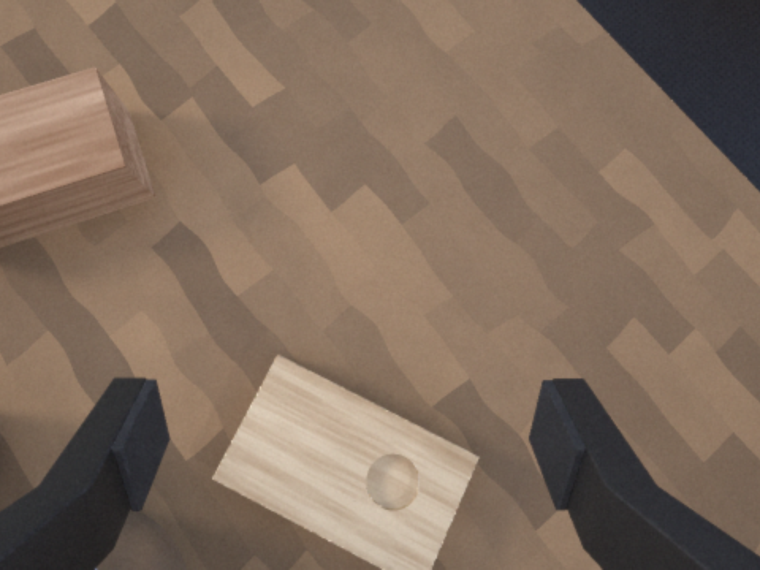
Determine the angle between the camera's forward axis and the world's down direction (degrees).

roughly 12°

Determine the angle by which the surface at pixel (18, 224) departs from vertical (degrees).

roughly 0°

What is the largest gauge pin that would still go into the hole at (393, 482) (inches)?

roughly 0.7 inches

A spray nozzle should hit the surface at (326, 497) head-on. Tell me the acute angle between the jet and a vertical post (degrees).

roughly 0°

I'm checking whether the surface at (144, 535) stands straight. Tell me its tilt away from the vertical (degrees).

roughly 7°

